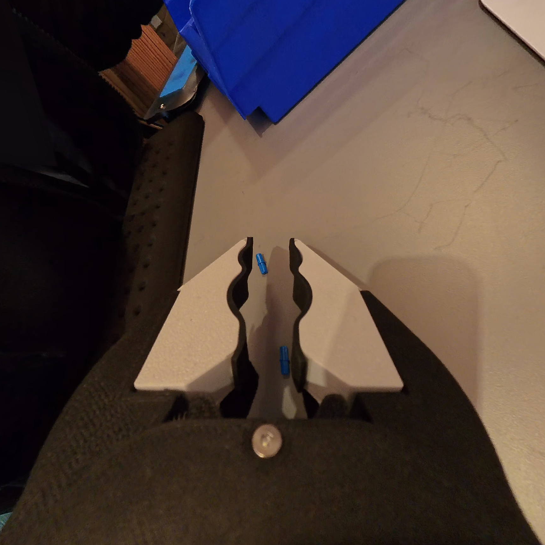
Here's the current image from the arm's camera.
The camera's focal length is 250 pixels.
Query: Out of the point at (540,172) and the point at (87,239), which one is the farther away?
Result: I'd go with the point at (87,239).
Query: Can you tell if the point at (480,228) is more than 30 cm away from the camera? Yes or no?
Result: No
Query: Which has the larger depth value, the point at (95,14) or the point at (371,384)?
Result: The point at (95,14), it's more distant.
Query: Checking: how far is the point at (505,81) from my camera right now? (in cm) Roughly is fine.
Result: About 14 cm.
